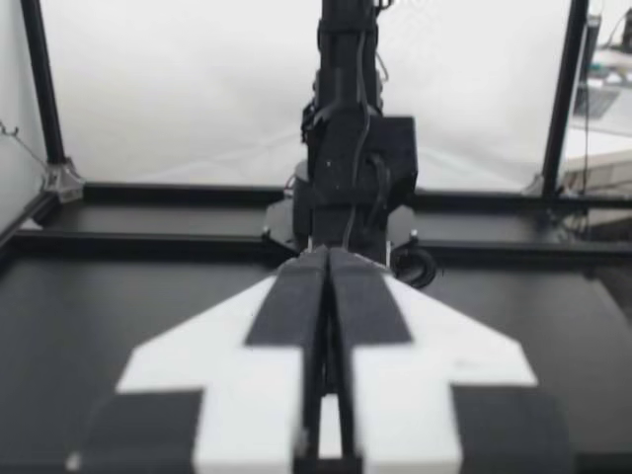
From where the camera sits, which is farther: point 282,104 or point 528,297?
point 282,104

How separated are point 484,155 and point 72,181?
0.601 meters

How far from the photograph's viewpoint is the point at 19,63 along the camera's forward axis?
31.78 inches

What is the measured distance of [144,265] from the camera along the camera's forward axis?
0.740m

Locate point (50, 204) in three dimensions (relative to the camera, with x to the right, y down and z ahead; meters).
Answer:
(-0.391, -0.040, 0.865)

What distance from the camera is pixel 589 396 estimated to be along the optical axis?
55.2cm

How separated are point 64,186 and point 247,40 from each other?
1.095 feet

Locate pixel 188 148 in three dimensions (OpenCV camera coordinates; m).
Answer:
(-0.228, -0.131, 0.972)

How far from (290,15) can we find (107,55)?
264 mm

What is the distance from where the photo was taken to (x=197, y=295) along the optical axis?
2.245 feet

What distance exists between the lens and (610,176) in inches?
41.85

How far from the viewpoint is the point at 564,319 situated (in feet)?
2.158

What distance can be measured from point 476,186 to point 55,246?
59.8 centimetres

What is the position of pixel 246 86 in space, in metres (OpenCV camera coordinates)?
(-0.134, -0.222, 0.947)

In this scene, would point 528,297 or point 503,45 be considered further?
point 503,45

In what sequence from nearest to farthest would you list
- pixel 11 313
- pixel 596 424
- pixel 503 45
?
pixel 596 424 → pixel 11 313 → pixel 503 45

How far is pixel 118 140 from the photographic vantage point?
36.94 inches

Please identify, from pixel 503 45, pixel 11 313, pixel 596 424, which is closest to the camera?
pixel 596 424

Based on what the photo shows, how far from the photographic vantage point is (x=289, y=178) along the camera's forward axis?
1006 mm

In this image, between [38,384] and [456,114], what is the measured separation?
655mm

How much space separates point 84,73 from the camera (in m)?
0.883

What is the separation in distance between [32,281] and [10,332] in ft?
0.315

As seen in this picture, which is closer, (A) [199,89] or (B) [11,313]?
(B) [11,313]
